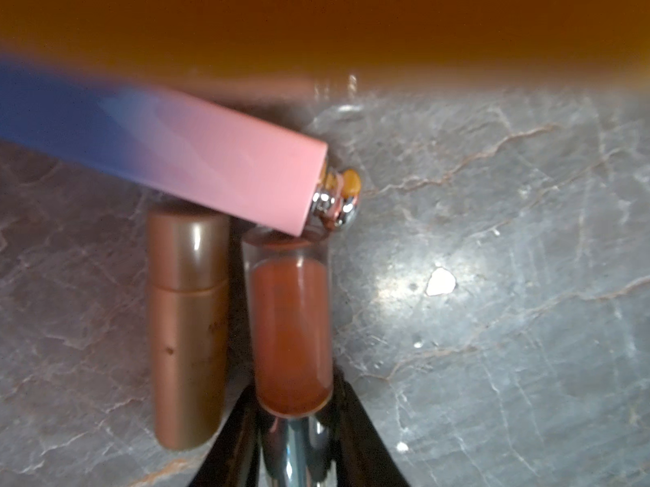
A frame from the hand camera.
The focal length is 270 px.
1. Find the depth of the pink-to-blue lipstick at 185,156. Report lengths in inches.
2.1 in
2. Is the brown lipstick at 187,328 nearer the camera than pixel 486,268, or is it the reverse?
The brown lipstick at 187,328
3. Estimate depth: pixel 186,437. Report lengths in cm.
7.4 cm
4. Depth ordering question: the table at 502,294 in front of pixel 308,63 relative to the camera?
No
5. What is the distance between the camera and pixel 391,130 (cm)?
7.5 cm
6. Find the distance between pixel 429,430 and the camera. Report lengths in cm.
10.7 cm
